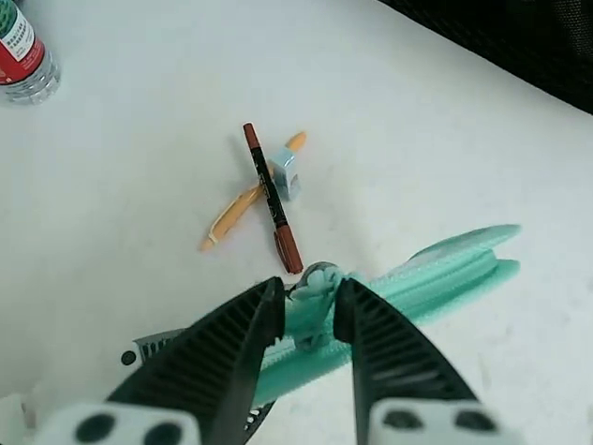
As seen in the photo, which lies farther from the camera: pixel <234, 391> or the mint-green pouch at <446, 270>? mint-green pouch at <446, 270>
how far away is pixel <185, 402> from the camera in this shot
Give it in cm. 8.2
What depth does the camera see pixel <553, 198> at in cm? 36.1
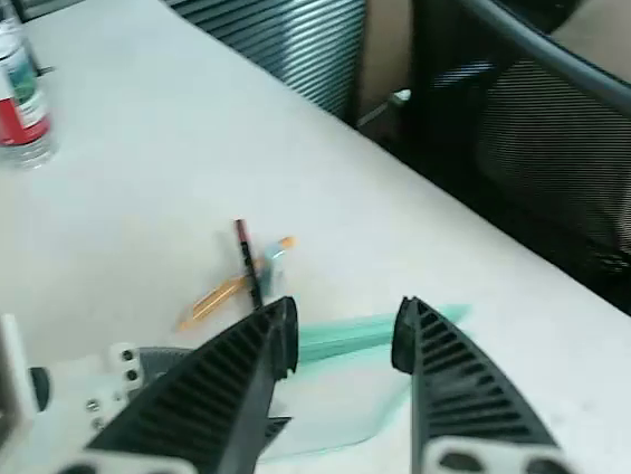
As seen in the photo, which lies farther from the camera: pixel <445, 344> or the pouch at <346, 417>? pouch at <346, 417>
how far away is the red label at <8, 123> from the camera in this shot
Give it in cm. 43.6
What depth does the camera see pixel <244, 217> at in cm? 47.9
